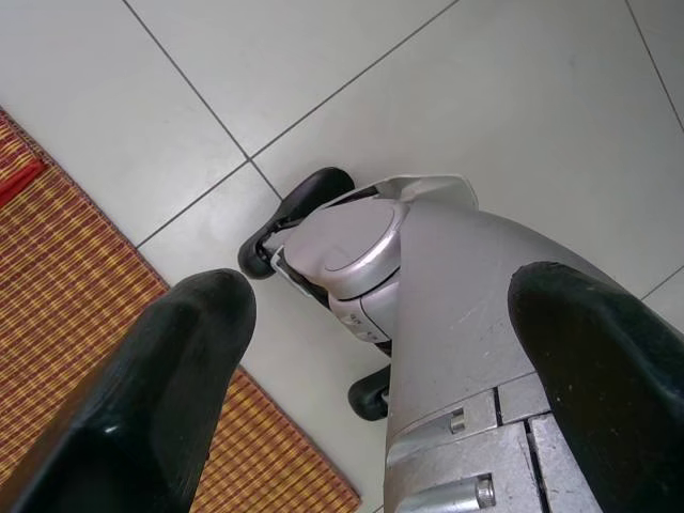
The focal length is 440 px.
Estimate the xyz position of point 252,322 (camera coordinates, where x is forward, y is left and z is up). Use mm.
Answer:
(106, 23, -17)

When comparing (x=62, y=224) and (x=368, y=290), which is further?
(x=62, y=224)

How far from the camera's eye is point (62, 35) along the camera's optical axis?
1.790 feet

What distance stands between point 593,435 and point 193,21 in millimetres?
640

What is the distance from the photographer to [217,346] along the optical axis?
0.082m

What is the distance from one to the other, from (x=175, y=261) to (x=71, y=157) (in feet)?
0.622

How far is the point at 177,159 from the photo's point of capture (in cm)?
58.7

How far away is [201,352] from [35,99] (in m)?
0.643

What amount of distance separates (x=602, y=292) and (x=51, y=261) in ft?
2.192

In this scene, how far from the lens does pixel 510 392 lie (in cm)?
12.4

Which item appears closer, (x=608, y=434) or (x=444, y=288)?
(x=608, y=434)

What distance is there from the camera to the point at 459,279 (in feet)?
0.581

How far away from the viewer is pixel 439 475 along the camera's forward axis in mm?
121

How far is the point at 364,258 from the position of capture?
273mm

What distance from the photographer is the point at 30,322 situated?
22.97 inches

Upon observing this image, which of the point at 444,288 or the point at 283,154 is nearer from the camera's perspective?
the point at 444,288

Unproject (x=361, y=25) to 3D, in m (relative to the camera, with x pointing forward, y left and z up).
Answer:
(0.590, -0.022, 0.313)

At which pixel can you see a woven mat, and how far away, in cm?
[65, 247], 57.8 cm
